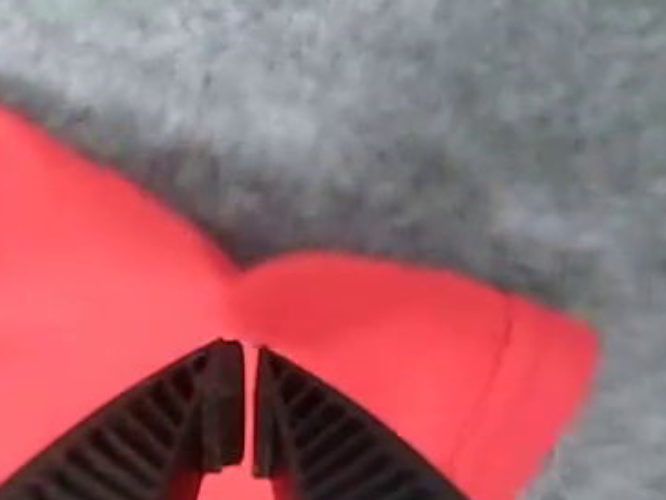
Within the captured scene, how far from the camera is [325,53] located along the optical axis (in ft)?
0.481

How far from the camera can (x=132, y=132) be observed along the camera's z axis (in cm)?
15.0

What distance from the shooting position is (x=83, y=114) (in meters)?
0.148

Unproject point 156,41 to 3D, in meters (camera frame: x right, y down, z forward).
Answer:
(-0.031, -0.037, 0.145)

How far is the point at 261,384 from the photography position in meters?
0.124

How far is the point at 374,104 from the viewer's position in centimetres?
15.0

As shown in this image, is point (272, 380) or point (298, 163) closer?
point (272, 380)

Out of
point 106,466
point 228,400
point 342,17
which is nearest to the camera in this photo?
point 106,466

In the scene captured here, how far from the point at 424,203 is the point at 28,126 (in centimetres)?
7.3

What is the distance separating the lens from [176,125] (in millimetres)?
150

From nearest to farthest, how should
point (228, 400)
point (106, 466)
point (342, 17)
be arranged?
point (106, 466) < point (228, 400) < point (342, 17)

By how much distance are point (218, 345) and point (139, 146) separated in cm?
4.4

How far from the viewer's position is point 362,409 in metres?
0.116

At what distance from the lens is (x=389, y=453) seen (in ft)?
0.350

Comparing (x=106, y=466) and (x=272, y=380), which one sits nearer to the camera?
(x=106, y=466)

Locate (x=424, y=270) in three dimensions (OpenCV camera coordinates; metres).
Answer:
(0.018, 0.004, 0.161)

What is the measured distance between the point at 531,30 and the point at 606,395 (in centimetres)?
7.6

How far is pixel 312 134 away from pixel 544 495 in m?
0.093

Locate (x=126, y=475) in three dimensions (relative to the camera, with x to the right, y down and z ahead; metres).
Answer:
(-0.025, 0.027, 0.100)

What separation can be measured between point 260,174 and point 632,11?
7.2 cm

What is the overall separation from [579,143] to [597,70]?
0.013 m

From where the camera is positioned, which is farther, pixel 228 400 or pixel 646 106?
pixel 646 106

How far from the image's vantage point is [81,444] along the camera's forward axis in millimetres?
102
